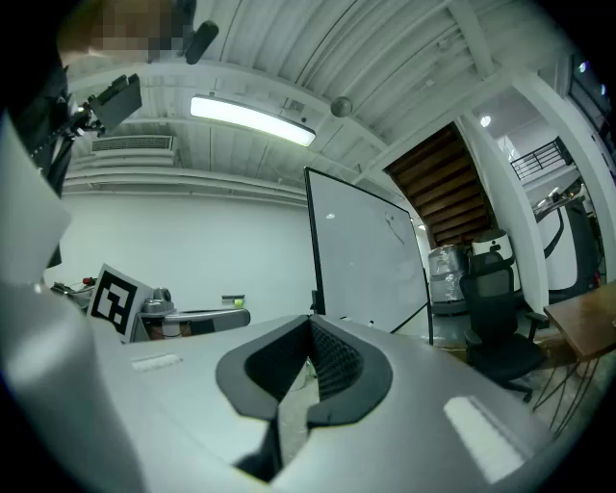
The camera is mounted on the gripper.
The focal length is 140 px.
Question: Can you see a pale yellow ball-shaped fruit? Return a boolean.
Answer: false

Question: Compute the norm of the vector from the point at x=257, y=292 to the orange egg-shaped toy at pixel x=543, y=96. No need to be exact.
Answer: orange egg-shaped toy not found

Question: between the point at x=284, y=231 and the point at x=342, y=266 which is further from camera
Answer: the point at x=284, y=231

Question: How far back from the lens is the whiteboard? No need to be exact.
Answer: ~72 centimeters

